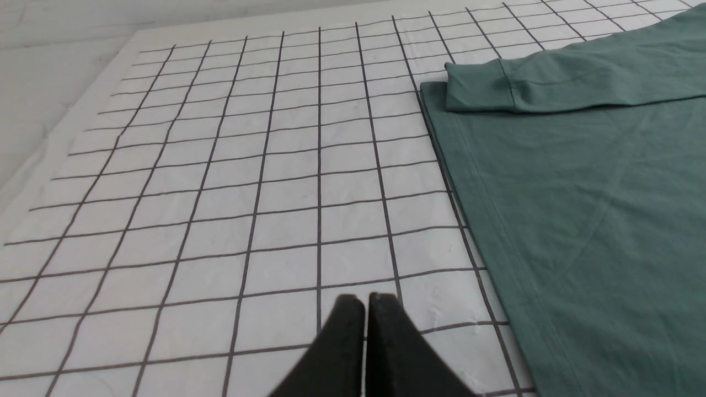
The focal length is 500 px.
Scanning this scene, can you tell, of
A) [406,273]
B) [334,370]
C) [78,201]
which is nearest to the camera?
[334,370]

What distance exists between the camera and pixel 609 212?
328 millimetres

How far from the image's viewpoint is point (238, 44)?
0.639 meters

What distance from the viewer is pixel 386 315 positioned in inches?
4.03

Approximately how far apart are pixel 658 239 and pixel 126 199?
377mm

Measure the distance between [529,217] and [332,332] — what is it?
10.46 inches

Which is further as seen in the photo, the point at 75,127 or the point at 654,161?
the point at 75,127

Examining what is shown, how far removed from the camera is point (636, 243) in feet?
0.998

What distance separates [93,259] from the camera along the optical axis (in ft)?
1.127

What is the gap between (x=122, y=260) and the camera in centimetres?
34.1

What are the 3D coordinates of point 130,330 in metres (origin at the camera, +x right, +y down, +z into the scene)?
(-0.131, 0.073, 0.292)

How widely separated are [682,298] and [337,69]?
394mm

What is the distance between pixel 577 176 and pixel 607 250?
2.98 inches

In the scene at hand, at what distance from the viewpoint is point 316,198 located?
0.372 metres

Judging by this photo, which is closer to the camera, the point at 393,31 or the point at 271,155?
the point at 271,155

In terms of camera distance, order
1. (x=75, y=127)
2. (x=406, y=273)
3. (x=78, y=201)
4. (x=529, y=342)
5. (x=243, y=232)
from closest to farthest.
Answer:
(x=529, y=342) → (x=406, y=273) → (x=243, y=232) → (x=78, y=201) → (x=75, y=127)

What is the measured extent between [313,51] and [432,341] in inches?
16.92

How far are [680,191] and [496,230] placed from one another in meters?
0.130

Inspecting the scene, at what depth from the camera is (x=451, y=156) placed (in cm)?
39.4

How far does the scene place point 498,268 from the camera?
299mm

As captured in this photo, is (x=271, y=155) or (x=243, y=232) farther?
(x=271, y=155)

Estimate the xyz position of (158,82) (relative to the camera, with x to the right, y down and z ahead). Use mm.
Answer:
(-224, -140, 571)

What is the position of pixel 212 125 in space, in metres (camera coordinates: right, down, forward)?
(-0.137, -0.075, 0.477)
